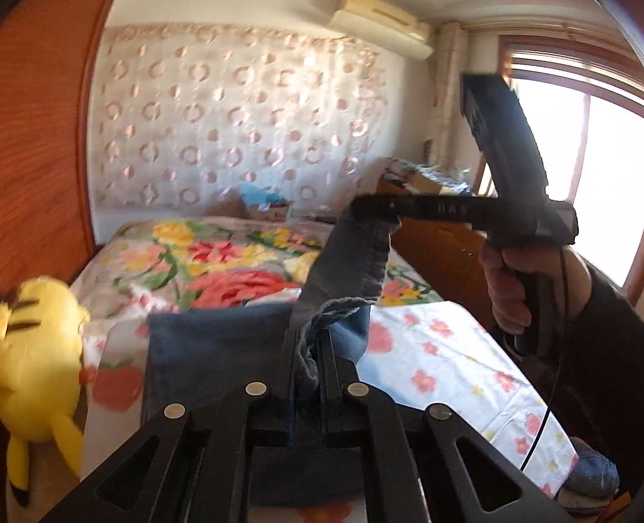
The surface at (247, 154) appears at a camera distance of 6 ft.
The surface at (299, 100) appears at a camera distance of 6 ft.
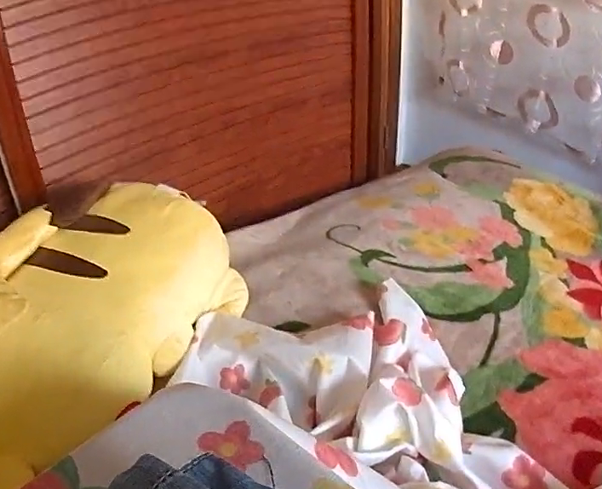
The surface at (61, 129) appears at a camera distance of 2 ft.
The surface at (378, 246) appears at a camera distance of 3 ft.
